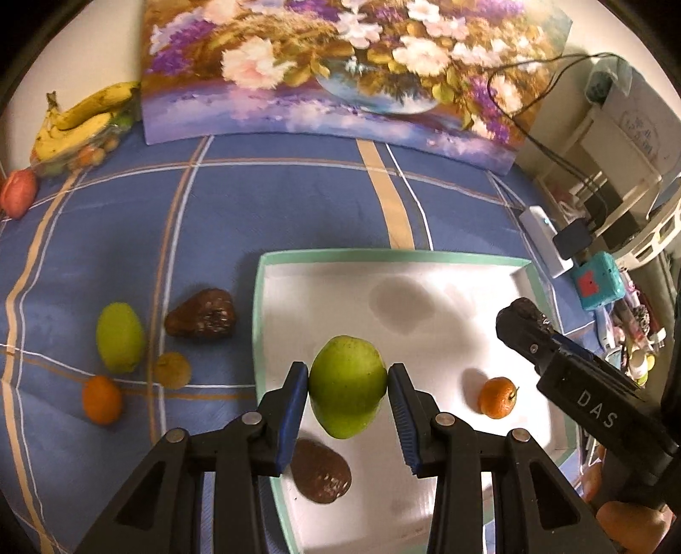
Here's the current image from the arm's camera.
### how far apart the brown wrinkled fruit at (321, 471) and the white tray at (426, 256)
I need it in cm. Answer in a sentence.
The actual distance between the brown wrinkled fruit at (321, 471) and the white tray at (426, 256) is close to 17.7 cm.

### how far apart the small yellowish fruit at (173, 370) and the mandarin at (497, 397)
I need it in cm. Answer in a sentence.
The actual distance between the small yellowish fruit at (173, 370) and the mandarin at (497, 397) is close to 23.2 cm.

### how far apart the green pear-like fruit at (347, 409) and the surface at (400, 340)
I need it in cm. Answer in a sentence.
The actual distance between the green pear-like fruit at (347, 409) and the surface at (400, 340) is close to 10.0 cm.

### how far apart the surface at (313, 281) and the surface at (123, 288)
I need it in cm. Answer in a sentence.
The actual distance between the surface at (313, 281) and the surface at (123, 288) is close to 16.2 cm.

### how far apart the surface at (336, 258) and the surface at (393, 301)
I need it in cm. Answer in a sentence.
The actual distance between the surface at (336, 258) and the surface at (393, 301) is close to 6.0 cm.

### how far apart the surface at (264, 161) and the surface at (462, 309)
I need it in cm. Answer in a sentence.
The actual distance between the surface at (264, 161) and the surface at (462, 309) is close to 25.2 cm.

### Find the distance between the mandarin at (497, 397) and the camera. I need it in cm. Answer in a sentence.
Relative to the camera, the mandarin at (497, 397) sits at a depth of 16.9 cm.

### What's the depth to the small yellowish fruit at (173, 370)? I need it in cm. Answer in a sentence.
The image puts the small yellowish fruit at (173, 370) at a depth of 13.4 cm.

